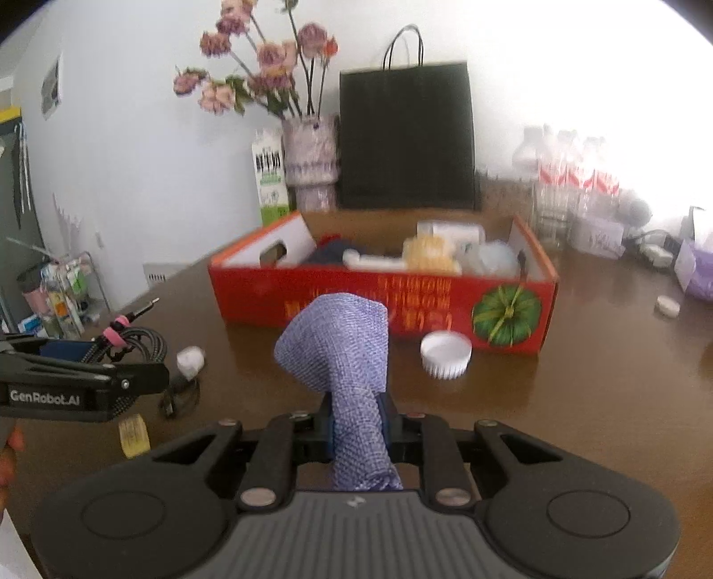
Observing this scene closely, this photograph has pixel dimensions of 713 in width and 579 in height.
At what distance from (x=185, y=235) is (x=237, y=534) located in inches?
45.39

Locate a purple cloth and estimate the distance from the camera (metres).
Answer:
(348, 351), 0.141 metres

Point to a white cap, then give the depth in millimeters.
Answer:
(445, 351), 256 millimeters

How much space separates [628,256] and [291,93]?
2.326 feet

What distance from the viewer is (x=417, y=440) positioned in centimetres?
9.0

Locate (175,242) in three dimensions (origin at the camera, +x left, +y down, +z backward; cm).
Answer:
(64.9, -28.1, -102.8)

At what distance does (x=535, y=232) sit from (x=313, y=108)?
494 mm

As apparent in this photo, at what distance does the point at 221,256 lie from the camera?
331 mm

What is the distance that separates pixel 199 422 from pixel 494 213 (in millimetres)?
556

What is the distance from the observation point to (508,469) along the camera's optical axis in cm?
6.3

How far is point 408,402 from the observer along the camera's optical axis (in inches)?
9.09

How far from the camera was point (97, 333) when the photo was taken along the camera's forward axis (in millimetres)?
356

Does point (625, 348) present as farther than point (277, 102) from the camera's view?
No

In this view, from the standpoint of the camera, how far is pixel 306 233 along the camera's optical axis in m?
0.495

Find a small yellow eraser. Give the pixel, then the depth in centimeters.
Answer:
[133, 434], 19.4 centimeters

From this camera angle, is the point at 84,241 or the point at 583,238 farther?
the point at 84,241

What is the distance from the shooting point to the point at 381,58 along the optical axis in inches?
21.13

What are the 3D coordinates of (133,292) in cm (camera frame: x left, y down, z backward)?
(104.3, -13.4, -128.5)

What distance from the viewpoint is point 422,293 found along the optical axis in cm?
25.9

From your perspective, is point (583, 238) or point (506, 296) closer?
point (506, 296)

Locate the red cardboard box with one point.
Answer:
[383,298]
